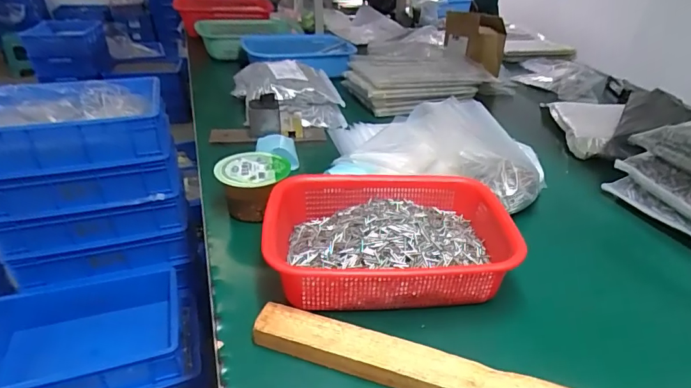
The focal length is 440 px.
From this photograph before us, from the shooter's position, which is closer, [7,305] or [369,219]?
[369,219]

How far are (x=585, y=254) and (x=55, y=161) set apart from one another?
1.053m

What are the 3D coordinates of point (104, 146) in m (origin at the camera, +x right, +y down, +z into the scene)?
(-0.521, -0.100, 1.046)

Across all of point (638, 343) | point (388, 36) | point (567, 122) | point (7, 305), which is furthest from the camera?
point (388, 36)

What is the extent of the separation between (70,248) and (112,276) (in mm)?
117

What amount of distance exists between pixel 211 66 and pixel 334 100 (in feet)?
1.933

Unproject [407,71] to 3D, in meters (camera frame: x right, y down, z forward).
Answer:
(0.151, -0.286, 1.062)

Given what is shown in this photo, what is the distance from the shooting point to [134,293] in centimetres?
120.8

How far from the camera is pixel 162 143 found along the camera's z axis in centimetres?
109.3

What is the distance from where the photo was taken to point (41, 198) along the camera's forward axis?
104.9cm

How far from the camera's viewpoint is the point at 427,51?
44.68 inches

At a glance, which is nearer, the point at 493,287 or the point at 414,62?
the point at 493,287

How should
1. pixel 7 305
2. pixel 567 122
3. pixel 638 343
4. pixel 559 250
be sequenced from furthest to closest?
pixel 7 305
pixel 567 122
pixel 559 250
pixel 638 343

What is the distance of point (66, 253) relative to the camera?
112.9 centimetres

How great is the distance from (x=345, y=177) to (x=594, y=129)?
0.568 metres

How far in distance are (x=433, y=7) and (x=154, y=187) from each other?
1322 millimetres

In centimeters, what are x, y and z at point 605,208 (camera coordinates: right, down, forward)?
(43.2, 2.5, 69.6)

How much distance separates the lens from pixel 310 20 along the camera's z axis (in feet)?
5.355

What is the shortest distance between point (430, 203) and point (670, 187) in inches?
14.01

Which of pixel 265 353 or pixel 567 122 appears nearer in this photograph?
pixel 265 353

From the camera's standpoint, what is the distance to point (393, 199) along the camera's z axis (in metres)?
0.612

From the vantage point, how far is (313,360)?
16.64 inches

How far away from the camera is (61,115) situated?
115.0 cm
